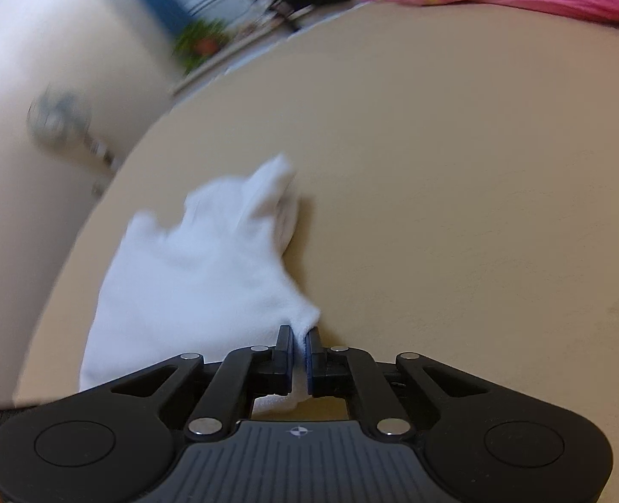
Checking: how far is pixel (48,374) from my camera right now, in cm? 37.9
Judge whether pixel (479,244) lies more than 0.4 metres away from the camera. Nope
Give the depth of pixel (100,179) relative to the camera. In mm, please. 1817
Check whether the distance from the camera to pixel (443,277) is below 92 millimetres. Nope
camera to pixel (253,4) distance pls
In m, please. 1.435
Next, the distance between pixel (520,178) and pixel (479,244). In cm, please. 7.6
